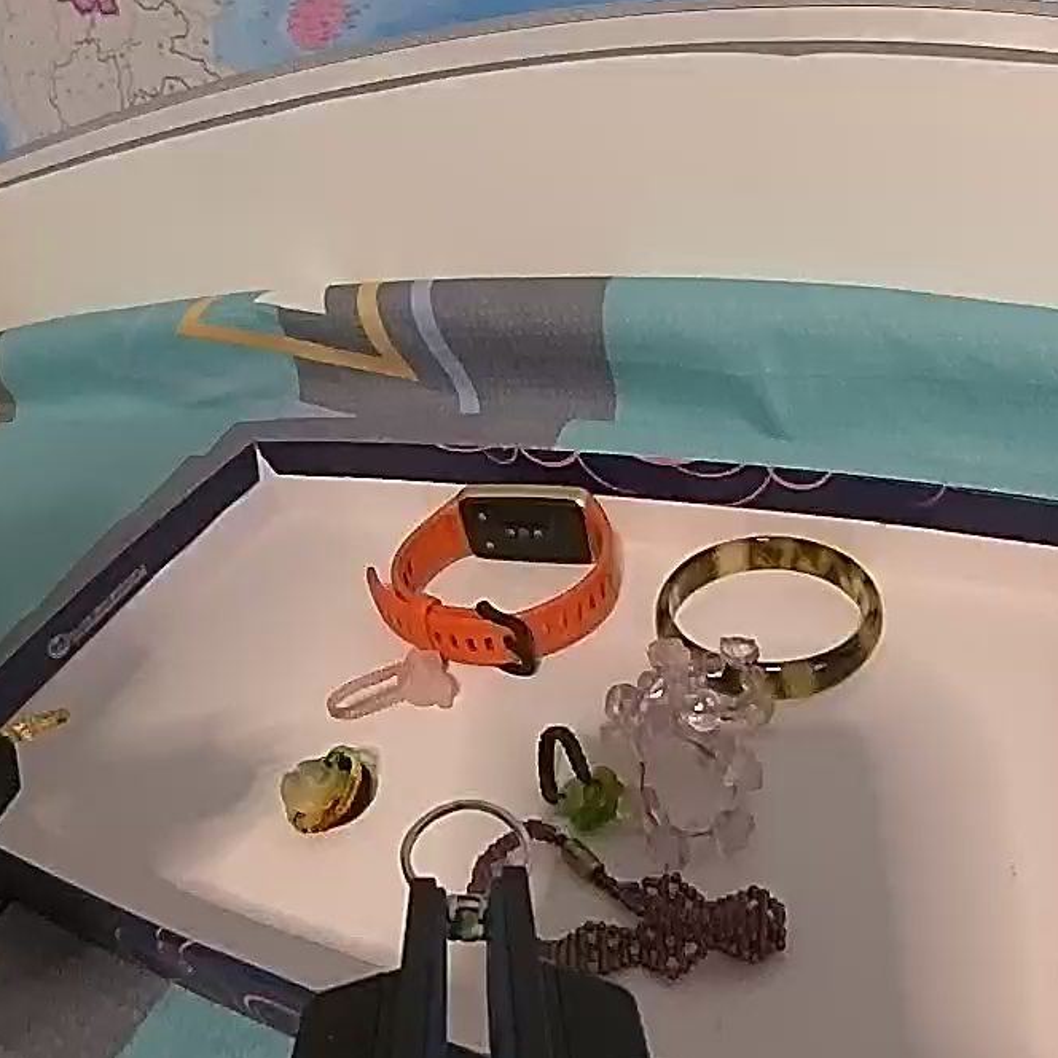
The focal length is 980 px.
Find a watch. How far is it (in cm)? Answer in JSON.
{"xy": [510, 523], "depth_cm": 29.5}
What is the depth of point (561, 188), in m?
0.360
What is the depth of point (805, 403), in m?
0.341
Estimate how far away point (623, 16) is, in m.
0.298
